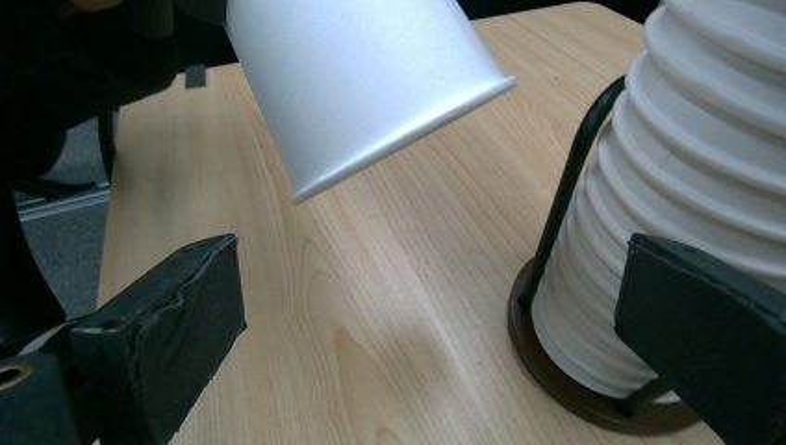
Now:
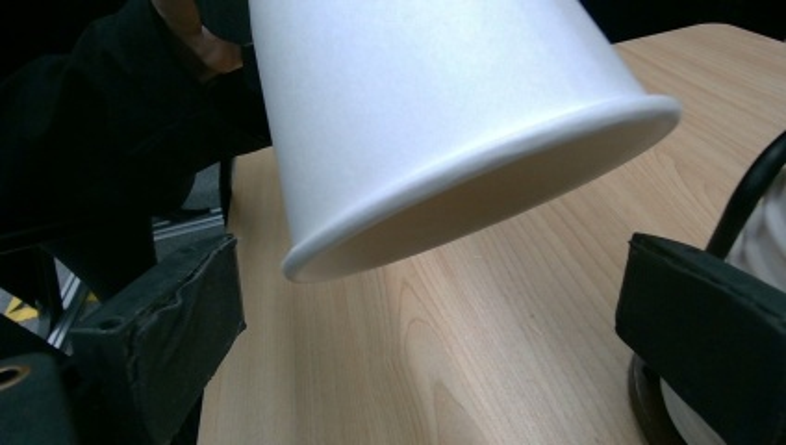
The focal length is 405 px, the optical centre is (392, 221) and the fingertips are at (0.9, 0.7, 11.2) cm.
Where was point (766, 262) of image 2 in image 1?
[600, 195]
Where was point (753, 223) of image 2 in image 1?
[590, 161]
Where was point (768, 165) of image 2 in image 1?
[600, 109]
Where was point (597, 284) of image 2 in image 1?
[485, 232]
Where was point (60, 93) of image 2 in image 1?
out of view
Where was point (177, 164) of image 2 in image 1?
[40, 117]
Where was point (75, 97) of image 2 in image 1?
out of view
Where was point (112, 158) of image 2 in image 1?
out of view
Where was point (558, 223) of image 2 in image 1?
[452, 178]
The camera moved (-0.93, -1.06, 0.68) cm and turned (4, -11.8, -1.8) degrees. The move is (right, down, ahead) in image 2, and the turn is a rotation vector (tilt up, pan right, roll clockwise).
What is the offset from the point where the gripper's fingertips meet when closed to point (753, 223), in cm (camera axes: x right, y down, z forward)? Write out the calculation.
Match in image 1: (590, 161)
Lens distortion: small
With the camera's turn undone = (590, 161) rotated by (-4, 11.8, 1.8) degrees = (706, 192)
Disparity in x = 706 - 753 = -47 px
Pixels from centre = 706 - 392 = 314 px
Depth = (focal length · move right - pixels from centre · move ahead) / disparity = (405 · (-0.93) - 314 · 0.68) / (-47) = (-376.65 - 213.52) / (-47) = -590.17 / (-47) = 12.6 cm
Right of the camera ≈ 11.4 cm
Down from the camera ≈ 0.0 cm
From the fingertips = (right, down, depth) - fingertips = (11.4, 0.0, 12.6) - (0.9, 0.7, 11.2) = (10.5, -0.7, 1.4) cm
If I closed now, would that point be between the fingertips? no
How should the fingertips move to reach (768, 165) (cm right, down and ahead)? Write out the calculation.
Match in image 1: (600, 109)
Lens distortion: small
With the camera's turn undone = (600, 109) rotated by (-4, 11.8, 1.8) degrees = (718, 134)
Disparity in x = 718 - 768 = -50 px
Pixels from centre = 718 - 392 = 326 px
Depth = (focal length · move right - pixels from centre · move ahead) / disparity = (405 · (-0.93) - 326 · 0.68) / (-50) = (-376.65 - 221.68) / (-50) = -598.33 / (-50) = 12.0 cm
Right of the camera ≈ 11.3 cm
Down from the camera ≈ -1.7 cm
From the fingertips = (right, down, depth) - fingertips = (11.3, -1.7, 12.0) - (0.9, 0.7, 11.2) = (10.4, -2.4, 0.8) cm
If I closed now, would that point be between the fingertips? no
